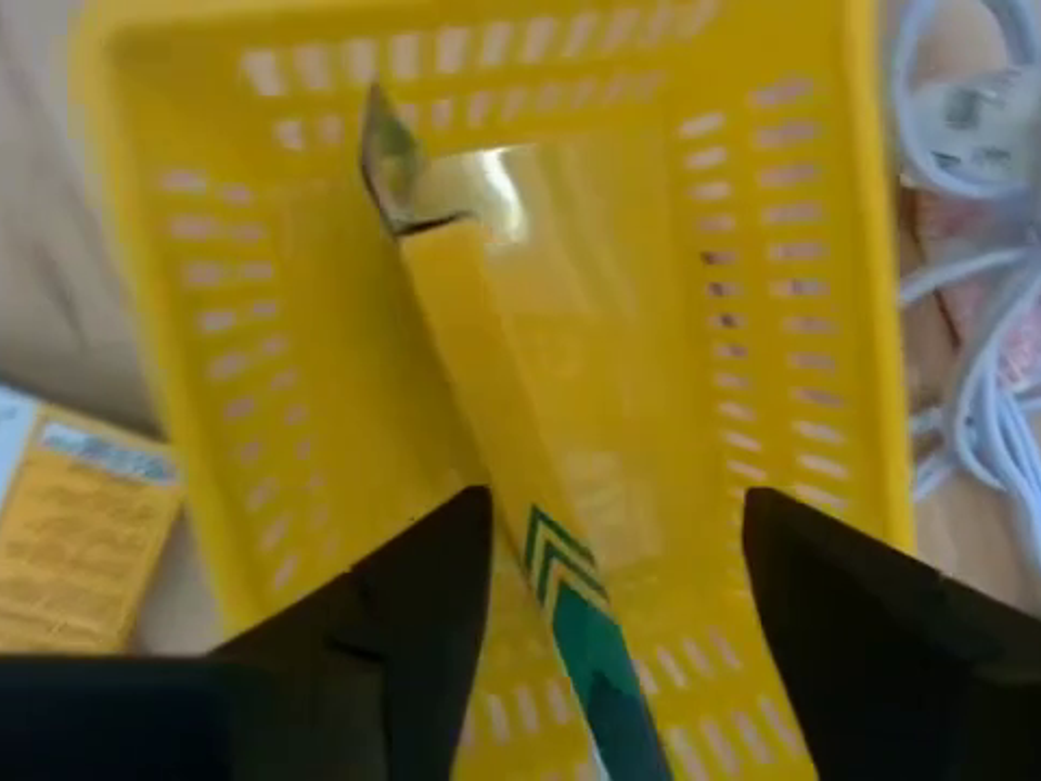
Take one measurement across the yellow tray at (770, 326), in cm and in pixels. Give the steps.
Real size ≈ 11.6 cm
Edges: (155, 390), (903, 390)
Size in the image = 903 − 155 = 748 px
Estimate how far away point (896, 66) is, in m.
0.141
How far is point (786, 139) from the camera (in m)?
0.123
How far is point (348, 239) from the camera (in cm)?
14.4
